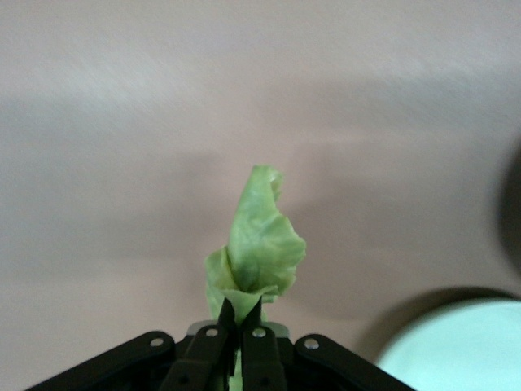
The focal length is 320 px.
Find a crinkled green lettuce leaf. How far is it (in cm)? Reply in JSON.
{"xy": [254, 268], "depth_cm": 14.4}
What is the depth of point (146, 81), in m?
0.22
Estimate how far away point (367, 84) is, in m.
0.22
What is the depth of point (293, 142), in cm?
23.5
